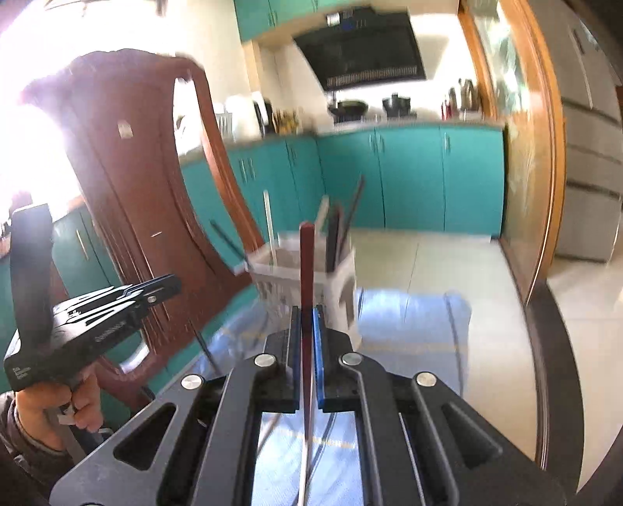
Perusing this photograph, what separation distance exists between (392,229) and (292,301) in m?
1.459

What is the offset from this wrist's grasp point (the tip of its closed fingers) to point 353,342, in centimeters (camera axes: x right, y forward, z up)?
(6.4, 20.3, -9.5)

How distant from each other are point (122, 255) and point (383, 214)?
5.131 feet

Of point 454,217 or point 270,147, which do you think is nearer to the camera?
point 270,147

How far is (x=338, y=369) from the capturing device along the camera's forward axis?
0.258 ft

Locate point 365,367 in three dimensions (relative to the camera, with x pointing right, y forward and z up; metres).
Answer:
(0.020, 0.075, -0.039)

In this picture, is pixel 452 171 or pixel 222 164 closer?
pixel 222 164

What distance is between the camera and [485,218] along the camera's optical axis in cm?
123.7

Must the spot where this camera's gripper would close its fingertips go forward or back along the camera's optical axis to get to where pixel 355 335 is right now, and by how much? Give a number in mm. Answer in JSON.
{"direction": "forward", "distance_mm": 208}

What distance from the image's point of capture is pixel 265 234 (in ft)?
3.885

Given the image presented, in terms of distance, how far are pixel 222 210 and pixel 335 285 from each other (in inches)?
30.72

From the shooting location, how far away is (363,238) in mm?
1684

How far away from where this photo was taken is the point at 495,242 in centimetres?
126.3

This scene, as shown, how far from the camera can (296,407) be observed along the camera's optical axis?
6.7cm

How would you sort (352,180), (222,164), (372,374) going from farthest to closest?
(352,180) > (222,164) > (372,374)

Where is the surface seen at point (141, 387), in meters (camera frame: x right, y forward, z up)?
(-0.243, 0.246, -0.195)

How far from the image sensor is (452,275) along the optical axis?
3.647 ft

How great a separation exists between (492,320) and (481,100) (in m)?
1.593

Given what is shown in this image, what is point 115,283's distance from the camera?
44.1 cm

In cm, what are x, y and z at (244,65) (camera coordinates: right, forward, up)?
(-53.7, 150.4, 157.9)

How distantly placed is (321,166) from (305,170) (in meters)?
0.225

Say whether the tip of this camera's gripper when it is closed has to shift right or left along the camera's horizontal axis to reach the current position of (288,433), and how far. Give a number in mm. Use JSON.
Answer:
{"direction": "left", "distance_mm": 26}

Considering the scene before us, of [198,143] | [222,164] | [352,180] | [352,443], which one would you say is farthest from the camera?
[352,180]

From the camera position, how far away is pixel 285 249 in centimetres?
37.0

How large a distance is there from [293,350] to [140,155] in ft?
1.239

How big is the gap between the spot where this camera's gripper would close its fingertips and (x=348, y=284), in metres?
0.169

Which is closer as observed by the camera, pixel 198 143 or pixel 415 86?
pixel 198 143
